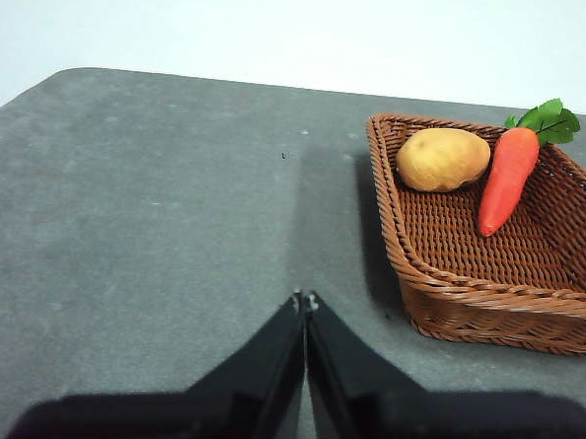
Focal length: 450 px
Operator: Tell me how far into the scene point (555, 129) sits, measured from the camera. A rough figure will do.
Robot: about 426 millimetres
Operator: Of point (41, 367) and point (89, 91), which one is farther from the camera?
Robot: point (89, 91)
Operator: Estimate the distance from the camera to point (445, 342). A rough figure will do.
Robot: about 283 millimetres
